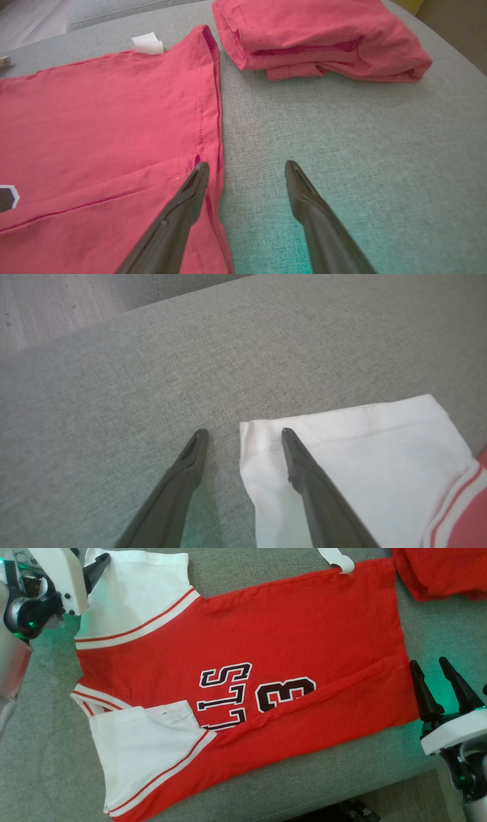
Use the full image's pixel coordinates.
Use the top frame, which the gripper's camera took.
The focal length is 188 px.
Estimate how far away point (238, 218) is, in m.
0.111
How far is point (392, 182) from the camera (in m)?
0.116
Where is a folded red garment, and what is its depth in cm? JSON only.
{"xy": [324, 34], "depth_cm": 12.2}
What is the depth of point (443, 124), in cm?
13.5
